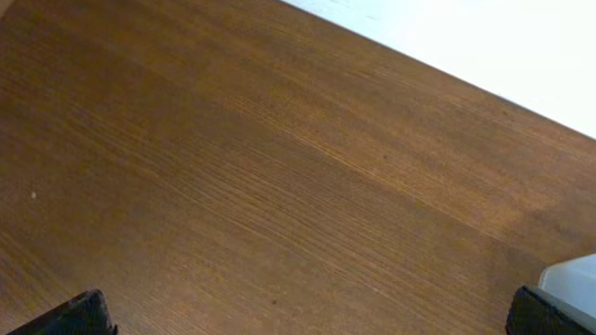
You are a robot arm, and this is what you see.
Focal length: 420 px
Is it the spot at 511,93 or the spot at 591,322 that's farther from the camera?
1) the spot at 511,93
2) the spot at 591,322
1
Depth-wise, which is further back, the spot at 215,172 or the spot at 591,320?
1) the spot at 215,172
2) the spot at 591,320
1
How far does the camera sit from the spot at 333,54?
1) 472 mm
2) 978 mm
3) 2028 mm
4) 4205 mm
1
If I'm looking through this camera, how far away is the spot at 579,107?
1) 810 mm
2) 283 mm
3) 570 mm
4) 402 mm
4
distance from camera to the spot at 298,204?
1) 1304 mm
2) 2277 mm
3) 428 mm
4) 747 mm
3
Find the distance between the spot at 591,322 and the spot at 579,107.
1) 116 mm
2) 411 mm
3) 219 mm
2
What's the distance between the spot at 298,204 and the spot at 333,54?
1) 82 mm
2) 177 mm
2
